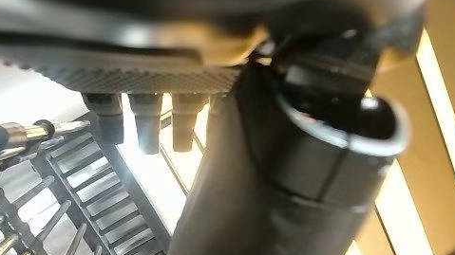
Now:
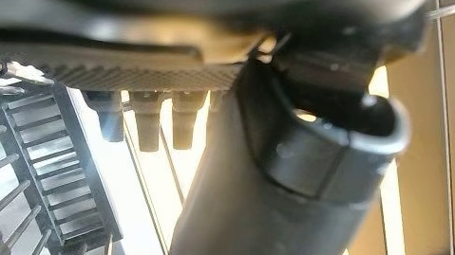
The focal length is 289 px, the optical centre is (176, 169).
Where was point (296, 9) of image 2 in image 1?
on the gripper
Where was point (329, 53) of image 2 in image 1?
on the gripper
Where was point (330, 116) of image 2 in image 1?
on the gripper
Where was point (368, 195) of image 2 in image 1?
on the gripper
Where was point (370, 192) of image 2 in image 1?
on the gripper
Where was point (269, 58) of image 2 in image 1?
on the gripper
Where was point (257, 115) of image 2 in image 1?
on the gripper
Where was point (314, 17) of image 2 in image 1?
on the gripper
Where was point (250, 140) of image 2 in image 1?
on the gripper
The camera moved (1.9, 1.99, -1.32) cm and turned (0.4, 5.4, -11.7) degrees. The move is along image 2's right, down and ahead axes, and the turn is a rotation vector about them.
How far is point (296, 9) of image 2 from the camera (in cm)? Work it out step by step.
Same point in image 1: it moves with the camera, so can't triangulate
Depth by eye ≈ 4.5 cm
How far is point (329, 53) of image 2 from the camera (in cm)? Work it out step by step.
Same point in image 1: it moves with the camera, so can't triangulate
Depth by eye ≈ 4.9 cm
